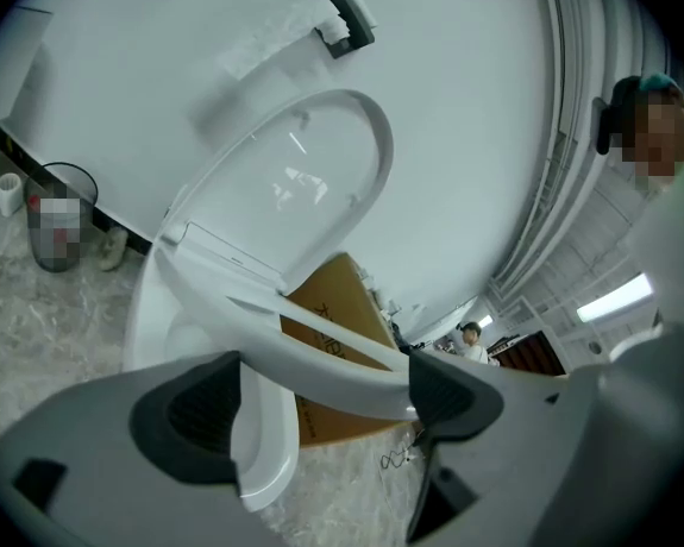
1. Depth to the point at (371, 274), please. (Unit: cm) Leave out the unit.
121.9
2. i need the depth for the point at (289, 432)
(Unit: cm) Leave out the unit.
28.7
3. What's the distance to the point at (458, 143) from the camera position? (Unit: cm) Leave out the unit.
66.5
4. Quick sanity check: the point at (187, 149) more than 20 cm out from the camera?
yes
5. If I'm looking through this camera, how far away is the point at (447, 159)? (Unit: cm) Leave out the unit.
72.4
6. Work out whether the point at (395, 264) or the point at (345, 307) is the more distant one.
point at (395, 264)
7. Determine the distance from the point at (187, 149) to the point at (458, 143). (Unit: cm) Leave out the unit.
108.8
8. The point at (345, 307) and the point at (371, 274): distance? (Unit: cm) Leave out the unit.
48.8
